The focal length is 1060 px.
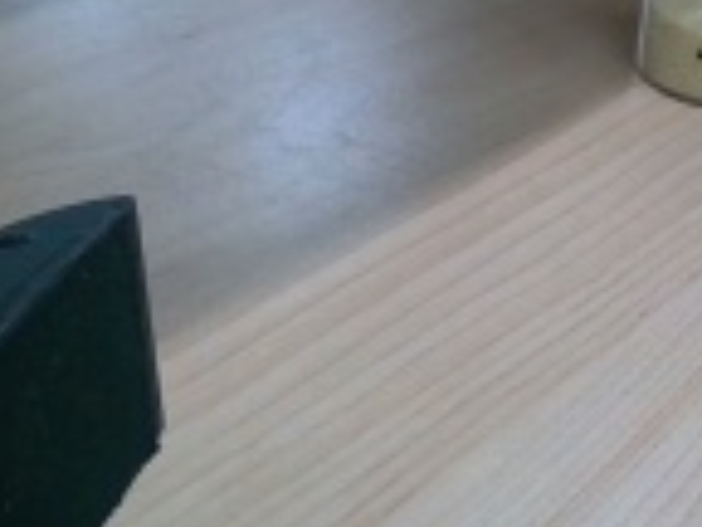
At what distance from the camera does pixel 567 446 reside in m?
0.270

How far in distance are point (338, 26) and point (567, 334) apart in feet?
0.690

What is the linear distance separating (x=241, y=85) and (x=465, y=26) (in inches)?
4.07

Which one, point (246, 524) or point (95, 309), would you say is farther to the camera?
point (246, 524)

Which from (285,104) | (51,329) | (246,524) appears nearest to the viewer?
(51,329)

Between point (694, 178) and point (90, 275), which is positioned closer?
point (90, 275)

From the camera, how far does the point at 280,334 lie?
1.013 feet

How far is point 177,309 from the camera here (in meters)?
0.318

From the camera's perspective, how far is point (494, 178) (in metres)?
0.365

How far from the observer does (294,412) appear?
285 millimetres

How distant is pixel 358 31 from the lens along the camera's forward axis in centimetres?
45.3

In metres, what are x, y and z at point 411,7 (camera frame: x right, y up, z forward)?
(0.028, 0.115, 0.472)

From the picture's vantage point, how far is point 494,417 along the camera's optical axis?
0.918 ft

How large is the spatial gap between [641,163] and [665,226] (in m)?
0.038

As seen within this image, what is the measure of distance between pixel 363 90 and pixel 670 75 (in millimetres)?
121

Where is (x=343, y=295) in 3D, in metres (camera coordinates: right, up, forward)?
(-0.001, -0.009, 0.321)

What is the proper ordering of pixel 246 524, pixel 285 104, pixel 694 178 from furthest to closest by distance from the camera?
1. pixel 285 104
2. pixel 694 178
3. pixel 246 524

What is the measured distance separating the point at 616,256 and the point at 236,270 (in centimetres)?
11.7

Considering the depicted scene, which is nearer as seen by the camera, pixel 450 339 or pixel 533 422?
pixel 533 422

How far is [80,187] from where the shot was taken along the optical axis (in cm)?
37.0

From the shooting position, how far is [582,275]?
32.2 centimetres

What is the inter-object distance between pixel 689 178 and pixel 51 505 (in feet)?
1.034

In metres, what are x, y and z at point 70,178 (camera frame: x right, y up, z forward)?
(-0.091, 0.029, 0.375)
